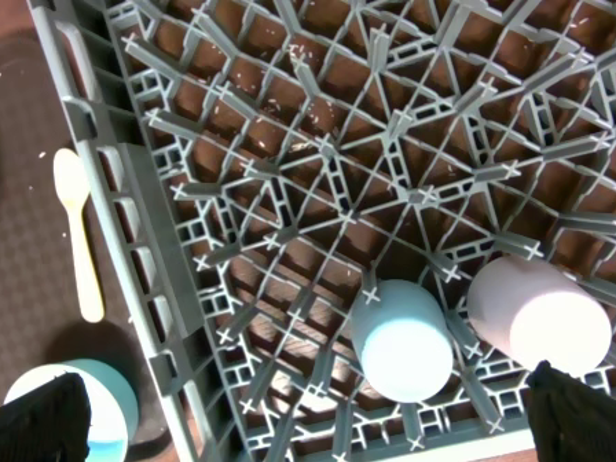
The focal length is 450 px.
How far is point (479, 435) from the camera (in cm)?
36.3
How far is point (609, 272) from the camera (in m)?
0.354
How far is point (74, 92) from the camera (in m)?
0.312
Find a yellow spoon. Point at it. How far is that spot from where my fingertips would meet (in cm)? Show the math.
Where the fingertips would meet: pixel (298, 409), depth ≈ 9.5 cm
Yellow spoon: pixel (70, 176), depth ≈ 40.4 cm
Forward = object depth − fingertip depth = 40.4 − 9.5 = 30.9 cm
Right of the fingertips ≈ -20.8 cm
Down from the fingertips ≈ -9.7 cm
Straight-line distance = √(forward² + right² + down²) = √(30.9² + (-20.8)² + (-9.7)²) = 38.5 cm
